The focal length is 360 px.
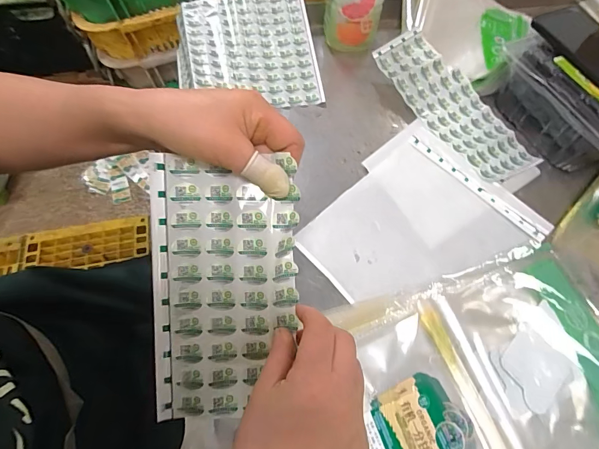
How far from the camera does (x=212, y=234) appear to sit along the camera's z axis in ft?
0.94

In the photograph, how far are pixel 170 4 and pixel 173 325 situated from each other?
0.65 metres

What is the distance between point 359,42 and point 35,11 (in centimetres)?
130.7

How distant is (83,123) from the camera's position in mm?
268

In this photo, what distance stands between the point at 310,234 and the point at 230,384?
196mm

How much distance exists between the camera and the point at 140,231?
116.1 centimetres

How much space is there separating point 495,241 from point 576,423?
0.639 feet

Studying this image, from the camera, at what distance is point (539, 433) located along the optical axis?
0.34m

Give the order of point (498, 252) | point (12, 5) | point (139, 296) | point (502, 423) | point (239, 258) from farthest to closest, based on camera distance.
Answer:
point (12, 5) → point (139, 296) → point (498, 252) → point (502, 423) → point (239, 258)

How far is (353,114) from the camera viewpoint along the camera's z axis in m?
0.53

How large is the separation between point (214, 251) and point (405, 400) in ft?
0.76

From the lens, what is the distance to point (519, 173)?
1.556 ft

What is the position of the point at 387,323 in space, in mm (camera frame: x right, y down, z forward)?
(93, 103, 382)

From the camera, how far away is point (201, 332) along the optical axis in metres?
0.29

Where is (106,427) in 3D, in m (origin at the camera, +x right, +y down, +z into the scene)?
(-0.226, 0.237, 0.438)

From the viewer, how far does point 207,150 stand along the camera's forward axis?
0.25 metres

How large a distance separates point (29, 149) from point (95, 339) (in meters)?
0.28

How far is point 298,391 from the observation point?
218mm

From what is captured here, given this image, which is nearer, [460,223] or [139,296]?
[460,223]

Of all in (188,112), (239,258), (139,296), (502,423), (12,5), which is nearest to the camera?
(188,112)

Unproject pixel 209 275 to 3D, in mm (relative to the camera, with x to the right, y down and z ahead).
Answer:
(-71, 40, 288)

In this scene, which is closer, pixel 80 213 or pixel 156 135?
pixel 156 135

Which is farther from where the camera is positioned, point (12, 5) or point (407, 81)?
point (12, 5)
